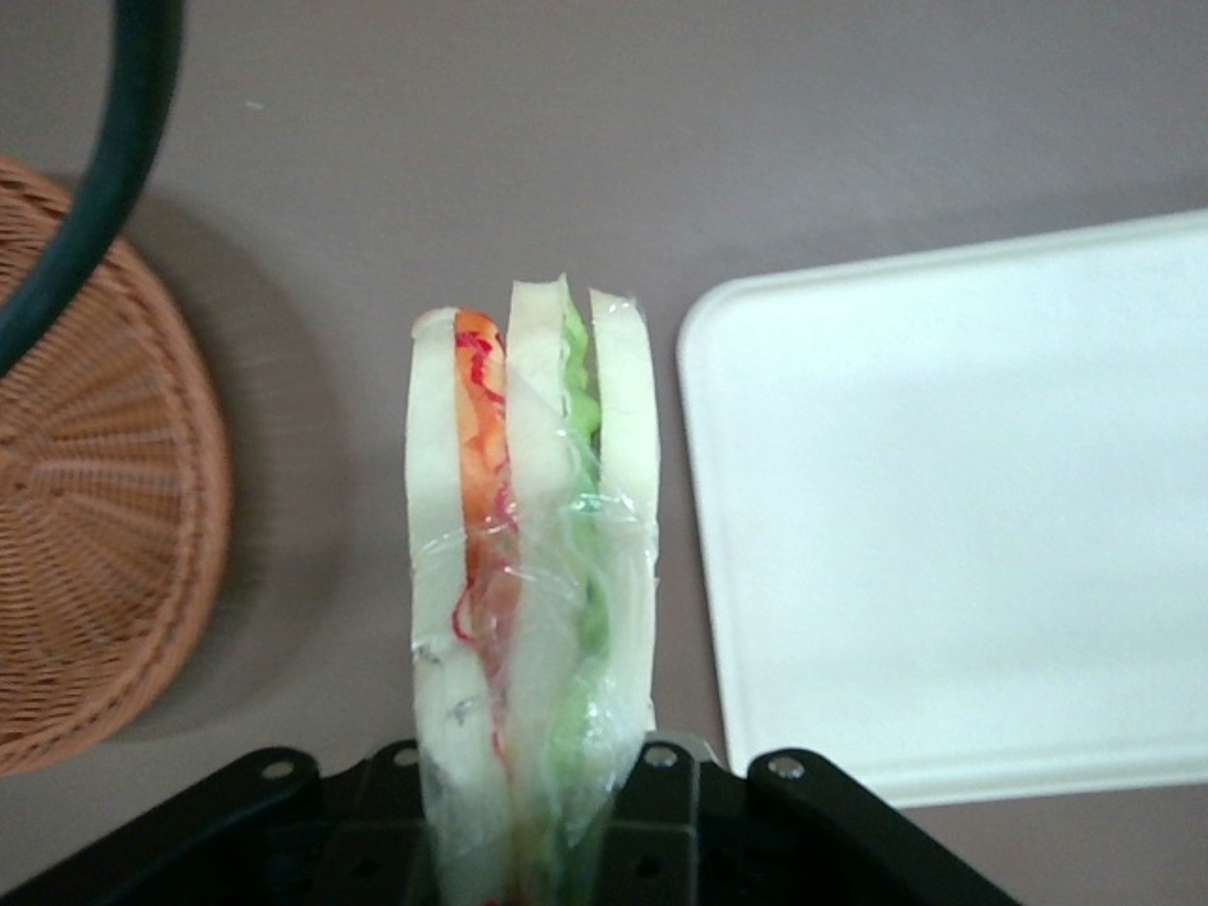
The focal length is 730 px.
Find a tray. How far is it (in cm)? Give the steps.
Pixel: (963, 512)
Opposite edges: (939, 251), (985, 798)
Span in the image = sqrt((985 - 939)**2 + (798 - 251)**2) = 549 px
Real span ~ 26.9 cm
Depth = focal length * real span / span in the image = 730 * 26.9 / 549 = 35.8 cm
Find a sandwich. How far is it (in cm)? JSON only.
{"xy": [533, 569], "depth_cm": 10.9}
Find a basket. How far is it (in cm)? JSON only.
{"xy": [95, 474], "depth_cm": 36.1}
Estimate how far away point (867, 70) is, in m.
0.329
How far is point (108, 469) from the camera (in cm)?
36.0
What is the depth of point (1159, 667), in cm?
35.1
